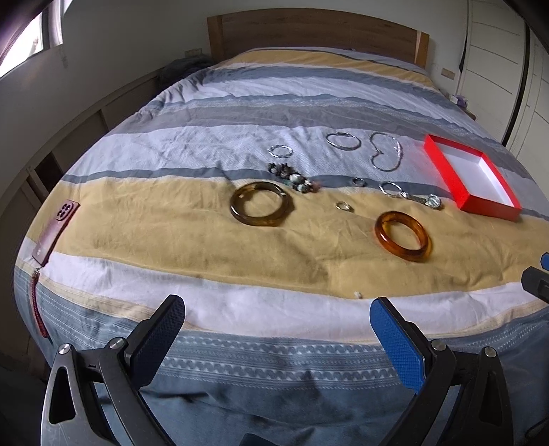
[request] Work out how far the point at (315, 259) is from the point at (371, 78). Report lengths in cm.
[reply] Roughly 117.3cm
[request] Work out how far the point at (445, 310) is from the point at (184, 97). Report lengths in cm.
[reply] Roughly 96.9cm
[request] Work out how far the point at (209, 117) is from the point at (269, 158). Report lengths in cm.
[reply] Roughly 27.9cm
